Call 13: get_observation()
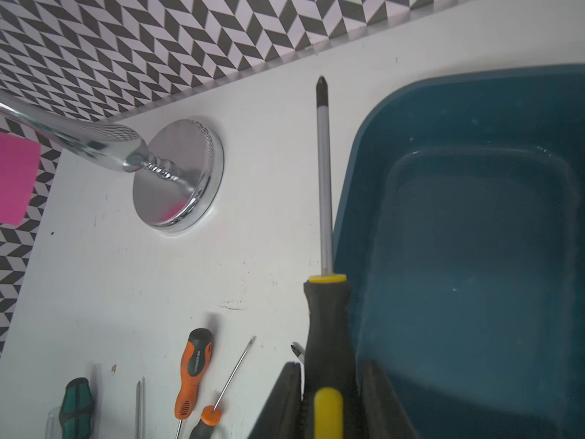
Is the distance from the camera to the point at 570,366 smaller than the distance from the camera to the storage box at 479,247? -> yes
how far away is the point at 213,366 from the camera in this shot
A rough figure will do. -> 26 cm
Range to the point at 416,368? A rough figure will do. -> 17 cm
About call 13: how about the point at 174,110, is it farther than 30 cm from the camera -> yes
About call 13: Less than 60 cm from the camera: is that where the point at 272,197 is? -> yes
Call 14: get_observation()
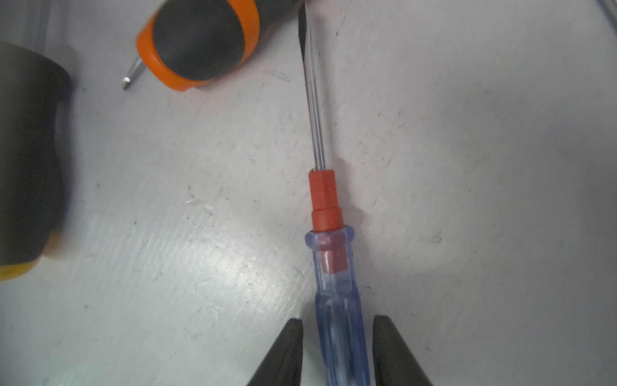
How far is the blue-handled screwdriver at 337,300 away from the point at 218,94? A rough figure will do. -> 10 cm
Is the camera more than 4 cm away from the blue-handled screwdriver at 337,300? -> yes
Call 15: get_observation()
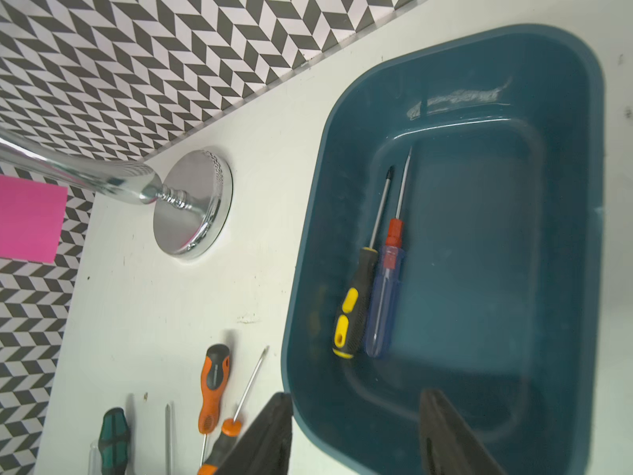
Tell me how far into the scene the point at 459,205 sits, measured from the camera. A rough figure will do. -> 20 cm
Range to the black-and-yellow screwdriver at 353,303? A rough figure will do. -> 20 cm
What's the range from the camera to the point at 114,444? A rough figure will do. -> 34 cm
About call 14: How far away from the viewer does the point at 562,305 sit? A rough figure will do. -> 10 cm
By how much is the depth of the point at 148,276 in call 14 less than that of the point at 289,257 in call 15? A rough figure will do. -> 19 cm
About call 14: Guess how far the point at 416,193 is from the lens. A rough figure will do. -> 10 cm
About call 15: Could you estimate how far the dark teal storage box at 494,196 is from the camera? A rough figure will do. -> 19 cm
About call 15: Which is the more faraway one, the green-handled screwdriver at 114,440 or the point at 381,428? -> the green-handled screwdriver at 114,440
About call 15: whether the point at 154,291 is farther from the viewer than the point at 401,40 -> yes
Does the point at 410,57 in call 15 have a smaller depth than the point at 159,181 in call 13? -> yes
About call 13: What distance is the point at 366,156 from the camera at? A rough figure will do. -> 19 cm
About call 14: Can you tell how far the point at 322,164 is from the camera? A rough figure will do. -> 9 cm
